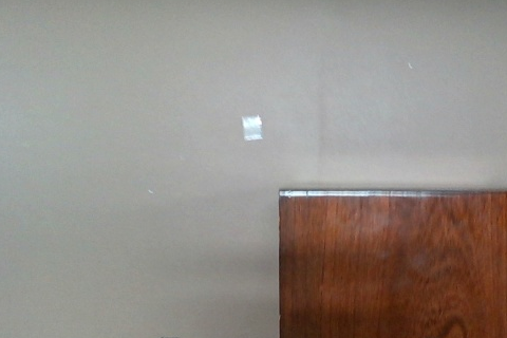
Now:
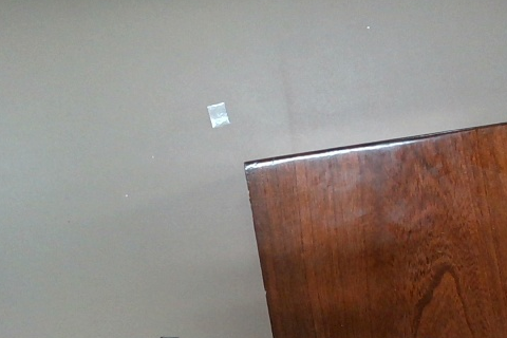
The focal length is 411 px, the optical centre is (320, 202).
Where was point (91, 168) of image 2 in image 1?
[121, 160]
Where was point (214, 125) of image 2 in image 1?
[247, 136]
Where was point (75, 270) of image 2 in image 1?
[89, 256]
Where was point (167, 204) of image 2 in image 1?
[189, 206]
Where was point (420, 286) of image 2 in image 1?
[429, 335]
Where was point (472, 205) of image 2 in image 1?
[491, 264]
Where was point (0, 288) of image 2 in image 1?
[15, 262]
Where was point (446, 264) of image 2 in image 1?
[457, 317]
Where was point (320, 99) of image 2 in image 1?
[353, 128]
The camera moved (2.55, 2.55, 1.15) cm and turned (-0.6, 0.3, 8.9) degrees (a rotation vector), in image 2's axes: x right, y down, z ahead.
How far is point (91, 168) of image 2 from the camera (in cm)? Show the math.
Same point in image 1: (121, 160)
Lens distortion: small
With the camera's turn undone = (121, 160) rotated by (0.6, -0.3, -8.9) degrees = (114, 187)
Shift in x = 114 − 91 = 23 px
Pixels from centre = 114 − 320 = -206 px
Depth = (focal length × move right − pixels from centre × move ahead) ÷ shift = (411 × 2.55 − (-206) × 1.15) ÷ 23 = (1048.05 − (-236.9)) ÷ 23 = 1284.95 ÷ 23 = 55.9 cm
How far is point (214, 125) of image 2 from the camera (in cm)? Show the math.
Same point in image 1: (247, 136)
Lens distortion: small
With the camera's turn undone = (247, 136) rotated by (0.6, -0.3, -8.9) degrees = (235, 144)
Shift in x = 235 − 214 = 21 px
Pixels from centre = 235 − 320 = -85 px
Depth = (focal length × move right − pixels from centre × move ahead) ÷ shift = (411 × 2.55 − (-85) × 1.15) ÷ 21 = (1048.05 − (-97.75)) ÷ 21 = 1145.8 ÷ 21 = 54.6 cm
